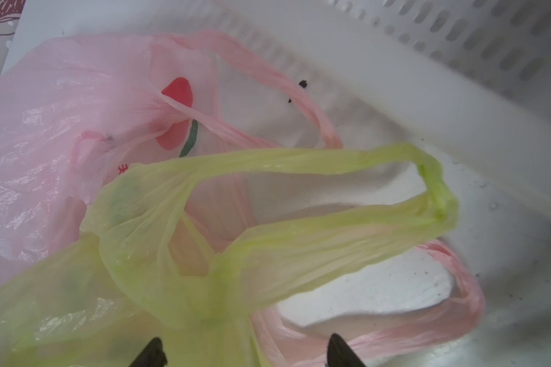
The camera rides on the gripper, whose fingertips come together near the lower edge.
<question>Find the gripper-frame vertical offset from the pointing axis to the pink bag at column 104, row 102. [mm]</question>
<answer>71 millimeters up in the tool frame.</answer>
<question>Which way should I jog the tool to line it up with the pink bag at column 104, row 102, left or right?</question>
<answer>Left!</answer>
<question>What's the remaining forward stroke to the pink bag at column 104, row 102 (mm)?</question>
<answer>I'd say 171 millimeters.</answer>
